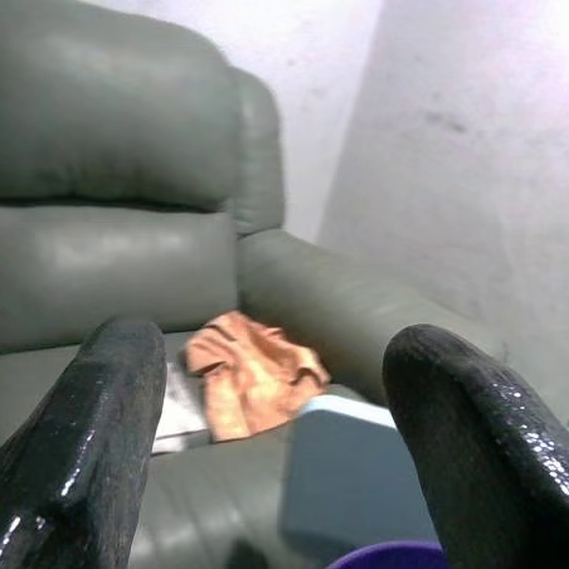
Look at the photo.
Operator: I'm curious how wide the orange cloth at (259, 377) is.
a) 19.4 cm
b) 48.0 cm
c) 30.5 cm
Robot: a
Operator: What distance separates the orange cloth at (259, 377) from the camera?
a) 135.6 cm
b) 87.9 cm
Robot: b
